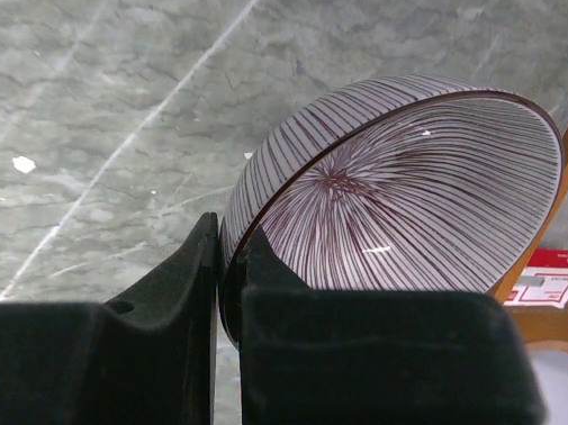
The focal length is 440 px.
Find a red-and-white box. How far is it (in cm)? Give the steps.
Location: (547, 277)
Endpoints: (533, 306), (566, 249)
Span in the image = sqrt((566 - 533)^2 + (306 - 249)^2) = 66 px
Actual span ≈ 5.0 cm
Depth = focal length * actual span / span in the image = 440 * 5.0 / 66 = 33.3 cm
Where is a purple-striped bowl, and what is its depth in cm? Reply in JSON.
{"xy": [400, 198], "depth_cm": 16.8}
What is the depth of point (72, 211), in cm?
19.5
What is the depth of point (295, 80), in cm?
20.5
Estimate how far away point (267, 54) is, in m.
0.195
